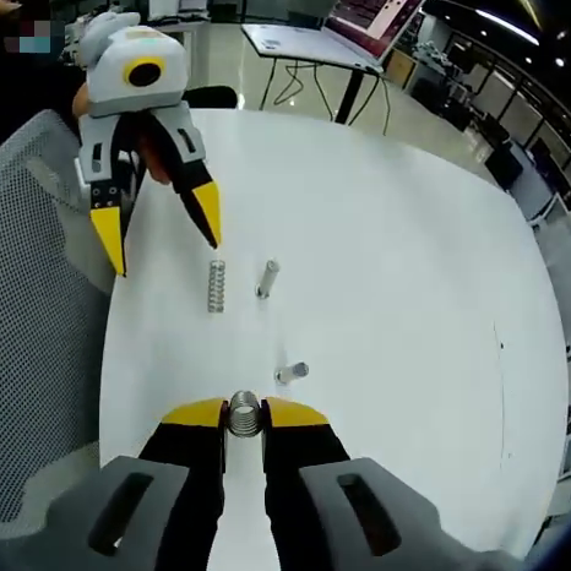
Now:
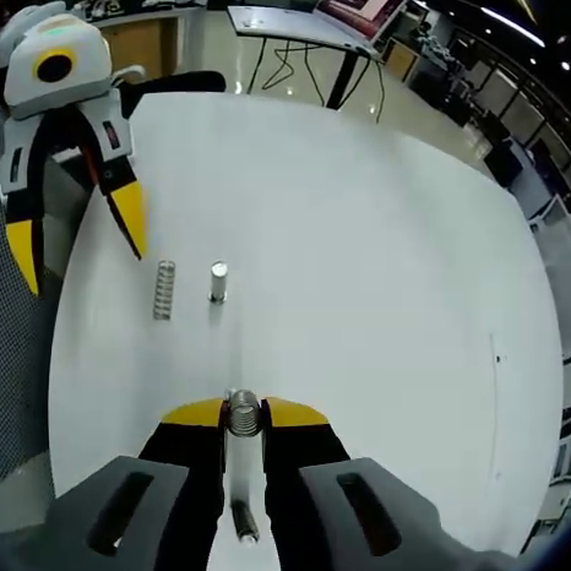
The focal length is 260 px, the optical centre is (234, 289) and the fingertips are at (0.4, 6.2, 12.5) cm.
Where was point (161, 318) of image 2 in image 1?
[215, 311]
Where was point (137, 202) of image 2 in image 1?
[215, 199]
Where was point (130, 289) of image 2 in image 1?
[184, 286]
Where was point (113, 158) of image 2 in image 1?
[191, 161]
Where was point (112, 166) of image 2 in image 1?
[189, 167]
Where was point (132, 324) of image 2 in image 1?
[189, 317]
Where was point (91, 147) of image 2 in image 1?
[161, 151]
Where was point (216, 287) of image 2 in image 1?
[262, 283]
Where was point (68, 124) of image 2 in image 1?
[135, 134]
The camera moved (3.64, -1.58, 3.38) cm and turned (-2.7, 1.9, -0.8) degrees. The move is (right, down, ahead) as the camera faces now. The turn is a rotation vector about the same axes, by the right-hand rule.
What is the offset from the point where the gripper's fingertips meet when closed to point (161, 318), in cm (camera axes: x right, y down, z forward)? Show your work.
In image 1: (215, 311)
Lens distortion: small
With the camera's turn undone = (215, 311) rotated by (2.7, -1.9, 0.8) degrees = (206, 298)
Parallax in x = 206 - 161 = 45 px
Pixels from centre = 206 - 234 = -28 px
Depth = (focal length · move right - pixels from centre · move ahead) / parallax = (260 · 3.64 - (-28) · 3.38) / 45 = (946.4 - (-94.64)) / 45 = 1041.04 / 45 = 23.1 cm
Right of the camera ≈ -6.7 cm
Down from the camera ≈ 2.6 cm
Offset = (right, down, depth) - fingertips = (-6.7, 2.6, 23.1) - (0.4, 6.2, 12.5) = (-7.1, -3.6, 10.6) cm
If I closed now, would that point be between the fingertips? no
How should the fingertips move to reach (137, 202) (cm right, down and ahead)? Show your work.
In image 1: (215, 199)
Lens distortion: too large to triangulate
Estimated depth ≈ 15.1 cm
Right of the camera ≈ -6.1 cm
Down from the camera ≈ -5.5 cm
Offset = (right, down, depth) - fingertips = (-6.1, -5.5, 15.1) - (0.4, 6.2, 12.5) = (-6.5, -11.7, 2.6) cm
If I closed now, would that point be between the fingertips? no
